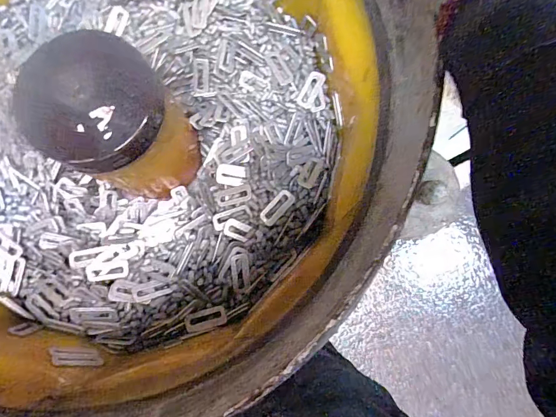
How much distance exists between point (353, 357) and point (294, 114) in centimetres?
120.1

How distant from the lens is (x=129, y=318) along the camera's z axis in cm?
55.5

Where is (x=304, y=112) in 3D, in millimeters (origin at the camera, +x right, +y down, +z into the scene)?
(43, -152, 588)

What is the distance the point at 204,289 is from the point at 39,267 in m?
0.255

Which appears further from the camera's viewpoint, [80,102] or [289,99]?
[289,99]

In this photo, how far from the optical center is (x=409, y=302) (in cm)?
151.2

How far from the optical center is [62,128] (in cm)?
41.3

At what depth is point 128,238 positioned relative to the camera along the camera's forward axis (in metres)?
0.572

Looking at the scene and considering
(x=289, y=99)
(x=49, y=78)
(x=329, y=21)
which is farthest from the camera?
(x=289, y=99)

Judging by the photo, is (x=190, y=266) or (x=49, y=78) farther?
(x=190, y=266)

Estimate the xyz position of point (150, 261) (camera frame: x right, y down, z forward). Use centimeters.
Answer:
(-19.5, 8.1, 56.8)

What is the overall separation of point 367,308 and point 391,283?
0.141 m

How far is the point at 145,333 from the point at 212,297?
0.116 meters

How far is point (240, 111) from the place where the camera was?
0.618 metres

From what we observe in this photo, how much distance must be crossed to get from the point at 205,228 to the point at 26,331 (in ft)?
0.930

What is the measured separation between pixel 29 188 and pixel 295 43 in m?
0.482

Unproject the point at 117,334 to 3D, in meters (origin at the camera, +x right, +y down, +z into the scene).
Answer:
(-0.237, 0.185, 0.545)

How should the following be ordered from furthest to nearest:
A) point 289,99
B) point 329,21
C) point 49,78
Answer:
point 289,99 → point 329,21 → point 49,78

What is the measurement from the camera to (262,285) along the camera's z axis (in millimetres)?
559

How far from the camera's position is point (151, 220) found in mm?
602

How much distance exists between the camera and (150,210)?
648mm

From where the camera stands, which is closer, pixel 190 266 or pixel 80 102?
pixel 80 102

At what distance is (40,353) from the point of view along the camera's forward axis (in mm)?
470
